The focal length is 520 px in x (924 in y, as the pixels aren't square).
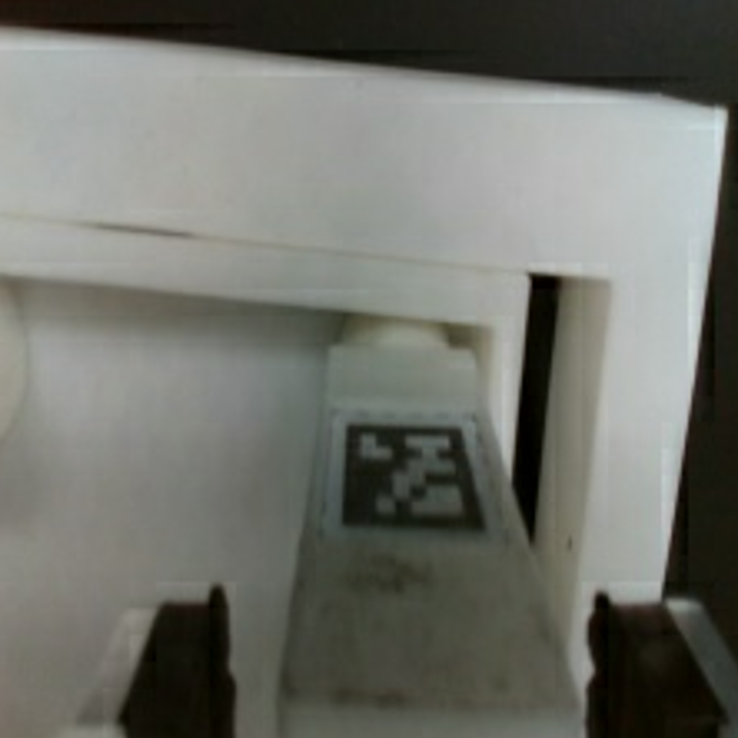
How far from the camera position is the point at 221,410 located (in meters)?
0.142

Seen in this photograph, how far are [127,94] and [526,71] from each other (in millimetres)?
89

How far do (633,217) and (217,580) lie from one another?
0.118 m

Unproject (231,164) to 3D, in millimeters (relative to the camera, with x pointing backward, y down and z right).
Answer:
(-104, -23, -27)

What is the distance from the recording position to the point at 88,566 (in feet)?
0.494

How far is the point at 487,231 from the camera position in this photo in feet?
0.350

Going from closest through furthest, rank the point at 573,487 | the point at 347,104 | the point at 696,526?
the point at 347,104 < the point at 573,487 < the point at 696,526

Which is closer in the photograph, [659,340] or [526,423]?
[659,340]

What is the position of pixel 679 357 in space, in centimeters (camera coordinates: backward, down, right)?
(-11.2, -0.1, 6.6)

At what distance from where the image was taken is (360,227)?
107mm

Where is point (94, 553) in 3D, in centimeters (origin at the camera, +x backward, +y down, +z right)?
(-15.0, 2.9, -7.7)

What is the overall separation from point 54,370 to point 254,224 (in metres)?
0.070

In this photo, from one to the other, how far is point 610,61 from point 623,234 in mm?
33

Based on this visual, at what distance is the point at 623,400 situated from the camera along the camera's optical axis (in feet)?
0.374

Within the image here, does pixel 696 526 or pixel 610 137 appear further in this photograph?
pixel 696 526

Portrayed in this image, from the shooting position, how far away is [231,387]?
5.53 inches

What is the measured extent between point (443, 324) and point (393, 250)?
0.016 metres

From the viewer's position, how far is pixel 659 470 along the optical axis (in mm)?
117

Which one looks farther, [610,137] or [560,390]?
[560,390]

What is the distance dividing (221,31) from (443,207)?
61 millimetres

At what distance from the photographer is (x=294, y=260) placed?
10.8 cm

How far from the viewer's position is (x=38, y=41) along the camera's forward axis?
0.333ft

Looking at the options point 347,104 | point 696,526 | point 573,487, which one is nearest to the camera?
point 347,104
